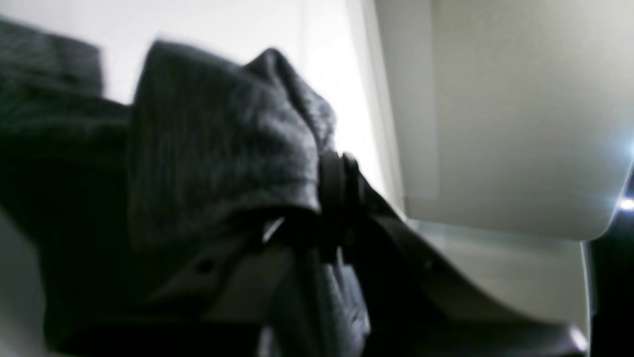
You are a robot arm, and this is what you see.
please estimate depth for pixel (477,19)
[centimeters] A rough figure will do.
Approx. 46 centimeters
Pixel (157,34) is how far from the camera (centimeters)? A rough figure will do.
Approx. 20 centimeters
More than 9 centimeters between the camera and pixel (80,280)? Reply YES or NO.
YES
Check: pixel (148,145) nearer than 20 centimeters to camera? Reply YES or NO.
YES
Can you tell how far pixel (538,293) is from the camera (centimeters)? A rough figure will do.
Approx. 69 centimeters
